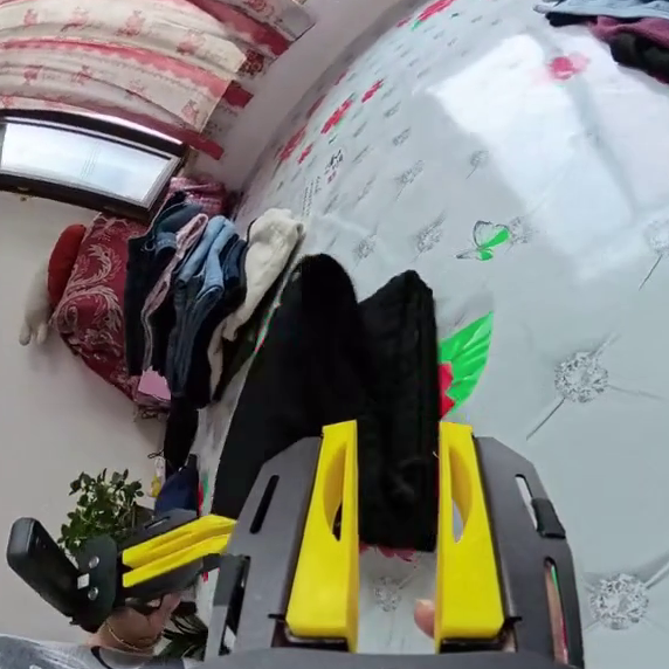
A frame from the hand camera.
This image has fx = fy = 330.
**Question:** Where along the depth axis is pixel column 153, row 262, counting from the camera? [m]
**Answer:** 0.598 metres.

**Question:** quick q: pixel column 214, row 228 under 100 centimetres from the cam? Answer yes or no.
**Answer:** Yes.

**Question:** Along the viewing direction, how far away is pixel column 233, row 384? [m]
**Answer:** 0.782 metres.

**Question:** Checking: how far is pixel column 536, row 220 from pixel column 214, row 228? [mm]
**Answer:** 693 millimetres.

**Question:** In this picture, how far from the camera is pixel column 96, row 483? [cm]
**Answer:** 99.1 centimetres.

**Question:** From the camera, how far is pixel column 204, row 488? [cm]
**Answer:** 78.4 centimetres.

